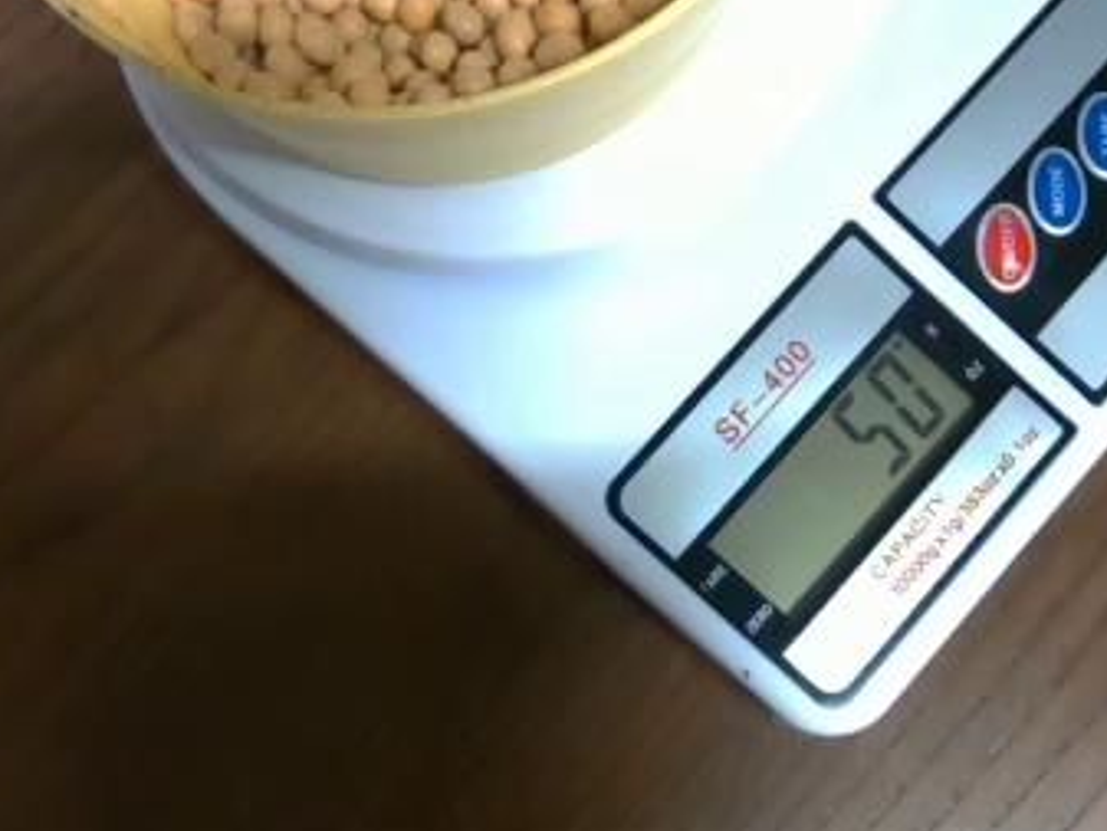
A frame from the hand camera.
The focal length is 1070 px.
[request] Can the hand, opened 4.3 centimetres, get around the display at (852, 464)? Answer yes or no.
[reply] yes
